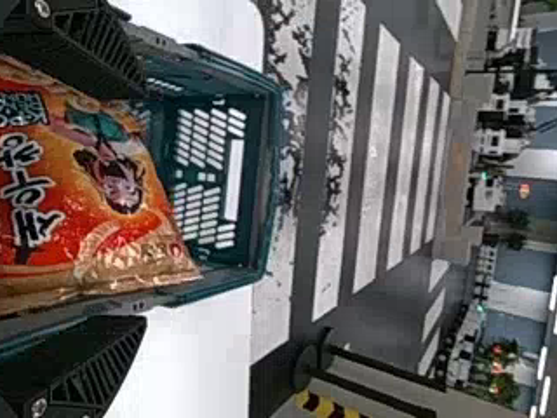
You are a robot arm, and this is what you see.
**distance camera the surface at column 354, row 234
Measure in m. Number only.**
3.08

**If I'm looking through this camera, how far away is the surface at column 73, row 253 in m? Number only.**
0.26

**From this vantage point, how far off is the surface at column 42, row 289 in m? Number only.**
0.24

**Tell me the distance from the viewpoint to the surface at column 107, row 302. Measure in m. Number only.**
0.27

**What depth does the camera see the surface at column 503, row 218 at in m? Number only.**
12.81

**Could you check which is nearer to the camera, the surface at column 521, row 269 or the surface at column 399, row 96?**
surface at column 399, row 96

